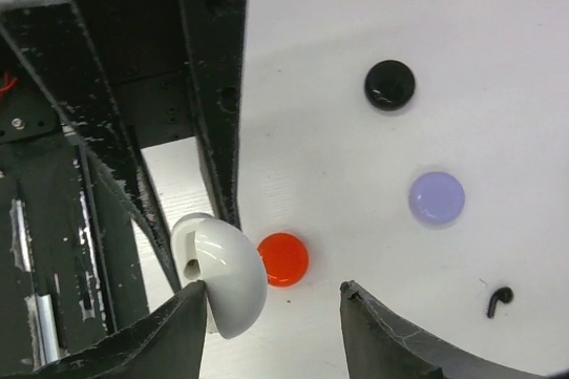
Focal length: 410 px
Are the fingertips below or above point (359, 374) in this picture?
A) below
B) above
B

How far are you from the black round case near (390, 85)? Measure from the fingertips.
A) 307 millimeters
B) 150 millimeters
A

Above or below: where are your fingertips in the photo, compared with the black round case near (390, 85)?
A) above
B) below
B

